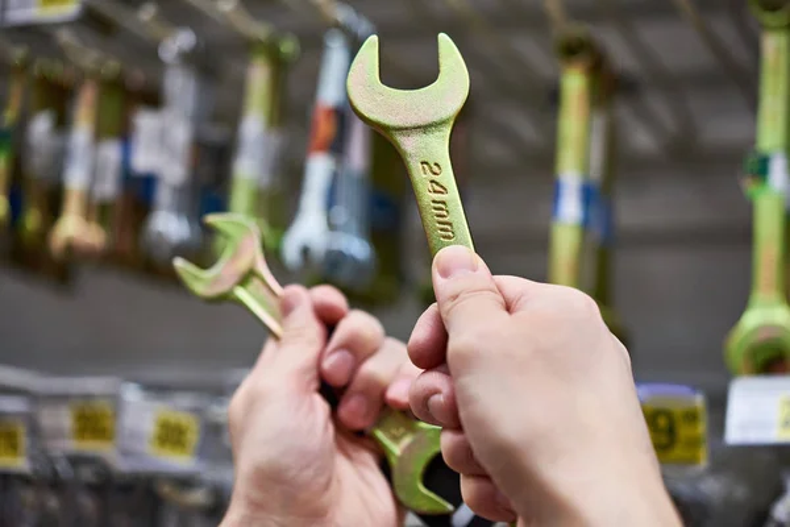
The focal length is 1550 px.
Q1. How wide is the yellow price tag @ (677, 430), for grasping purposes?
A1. Close to 5.5 centimetres.

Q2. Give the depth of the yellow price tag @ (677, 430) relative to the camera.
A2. Estimated at 111.2 centimetres.

